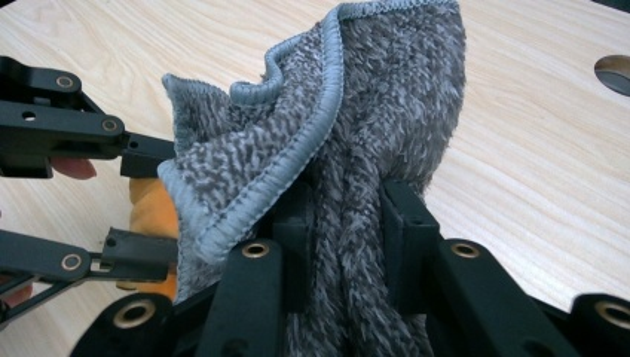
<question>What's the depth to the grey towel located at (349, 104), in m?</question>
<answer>0.096 m</answer>
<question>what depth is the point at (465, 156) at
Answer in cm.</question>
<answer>23.3 cm</answer>
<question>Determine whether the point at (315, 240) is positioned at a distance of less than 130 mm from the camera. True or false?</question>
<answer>true</answer>
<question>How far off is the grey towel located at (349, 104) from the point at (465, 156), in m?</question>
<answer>0.170 m</answer>
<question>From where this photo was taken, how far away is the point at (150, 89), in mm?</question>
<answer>282 mm</answer>
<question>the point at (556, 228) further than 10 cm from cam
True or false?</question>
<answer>true</answer>
